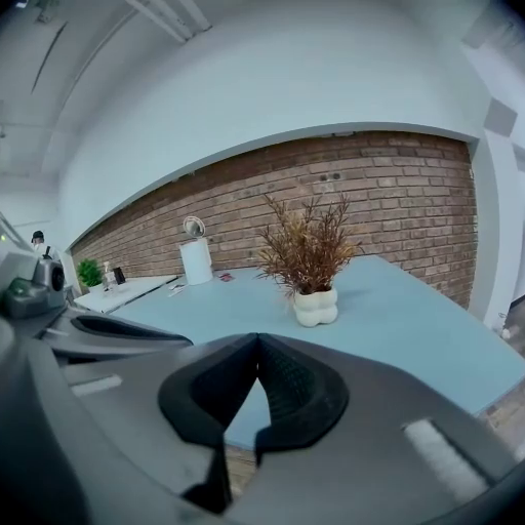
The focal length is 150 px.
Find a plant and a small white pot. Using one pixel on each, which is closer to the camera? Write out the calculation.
Plant: pixel (310, 246), depth ≈ 25.3 cm
Small white pot: pixel (314, 309), depth ≈ 29.3 cm
Depths: 25.3 < 29.3
Answer: plant
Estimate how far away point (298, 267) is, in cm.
27.4
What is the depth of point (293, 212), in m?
0.788
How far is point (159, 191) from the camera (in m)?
0.979
